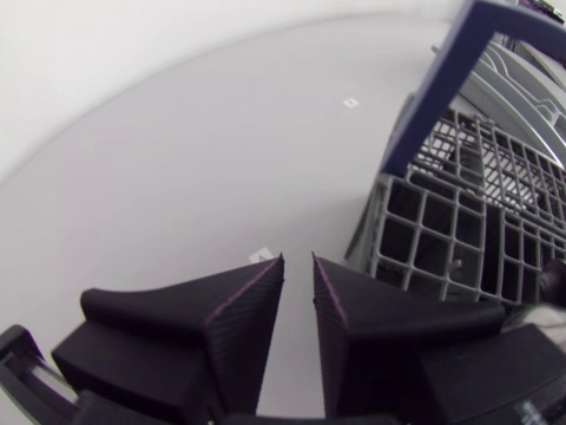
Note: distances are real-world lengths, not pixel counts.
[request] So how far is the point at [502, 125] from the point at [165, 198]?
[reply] 47.8 centimeters.
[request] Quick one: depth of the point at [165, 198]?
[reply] 25.9 centimeters.
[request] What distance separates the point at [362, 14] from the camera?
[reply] 52.3 centimeters.
